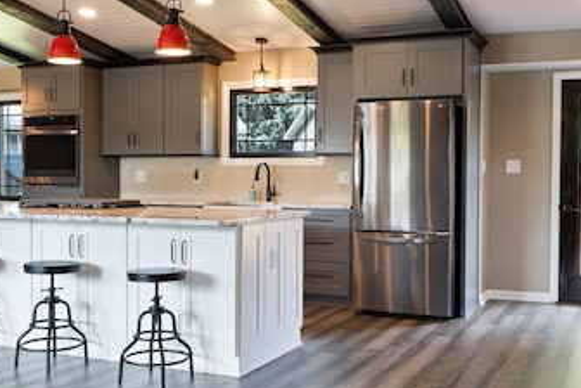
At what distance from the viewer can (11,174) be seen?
29.3 ft

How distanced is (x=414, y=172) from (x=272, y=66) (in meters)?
2.21

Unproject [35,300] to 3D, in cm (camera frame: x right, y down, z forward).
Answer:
(-169, 71, 476)

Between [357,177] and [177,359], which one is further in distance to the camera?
[357,177]

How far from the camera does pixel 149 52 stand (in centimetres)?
771

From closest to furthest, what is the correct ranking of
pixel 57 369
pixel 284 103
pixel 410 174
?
pixel 57 369 < pixel 410 174 < pixel 284 103

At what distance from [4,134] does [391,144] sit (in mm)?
5429

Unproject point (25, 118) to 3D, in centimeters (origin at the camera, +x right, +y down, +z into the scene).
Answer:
(-294, -83, 798)

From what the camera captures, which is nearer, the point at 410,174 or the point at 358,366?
the point at 358,366

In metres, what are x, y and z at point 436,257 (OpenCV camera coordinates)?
(1.20, 0.52, 5.81)

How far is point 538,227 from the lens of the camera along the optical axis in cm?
658

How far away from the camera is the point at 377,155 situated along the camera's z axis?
5.96 metres

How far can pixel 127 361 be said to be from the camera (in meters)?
4.23

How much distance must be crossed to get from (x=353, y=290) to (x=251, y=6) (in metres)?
2.61

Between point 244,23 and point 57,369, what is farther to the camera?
point 244,23

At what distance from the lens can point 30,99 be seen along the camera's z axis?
7.99 meters

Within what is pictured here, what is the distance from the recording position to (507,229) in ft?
22.0

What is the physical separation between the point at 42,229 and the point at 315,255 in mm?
2556

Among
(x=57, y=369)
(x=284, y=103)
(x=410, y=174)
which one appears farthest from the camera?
(x=284, y=103)

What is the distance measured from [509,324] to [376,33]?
279cm

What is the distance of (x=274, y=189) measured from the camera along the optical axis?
726cm

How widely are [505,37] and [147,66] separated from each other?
367cm

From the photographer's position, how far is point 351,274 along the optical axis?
6245 millimetres
